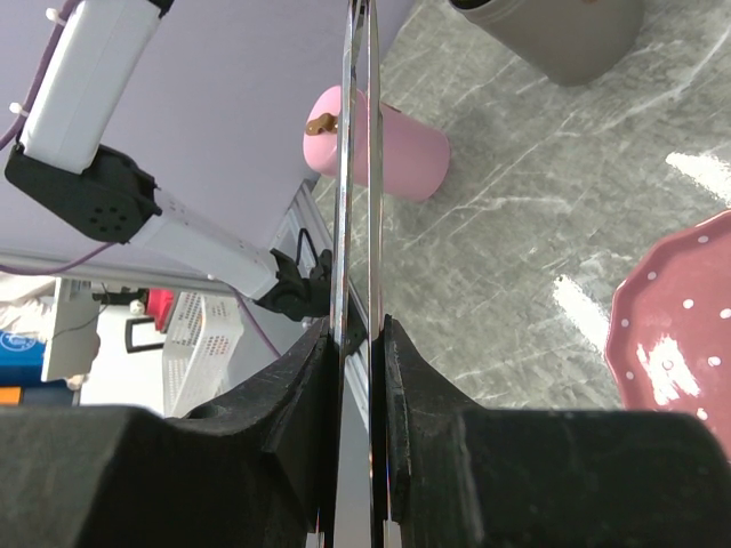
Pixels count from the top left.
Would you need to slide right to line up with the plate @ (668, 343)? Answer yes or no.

yes

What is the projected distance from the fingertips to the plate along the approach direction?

10.2 cm

